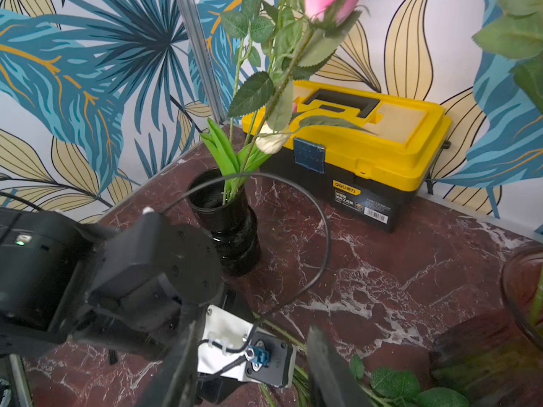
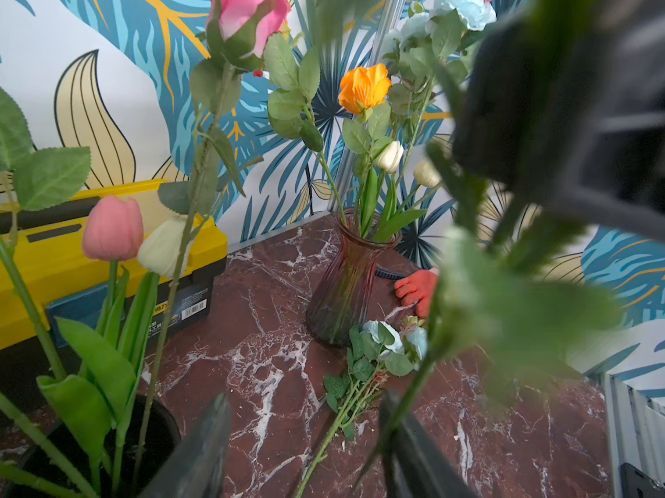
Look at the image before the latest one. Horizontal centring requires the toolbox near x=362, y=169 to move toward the left.
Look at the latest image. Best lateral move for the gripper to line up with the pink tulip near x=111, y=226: left.
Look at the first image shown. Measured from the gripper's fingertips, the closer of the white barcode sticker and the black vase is the black vase.
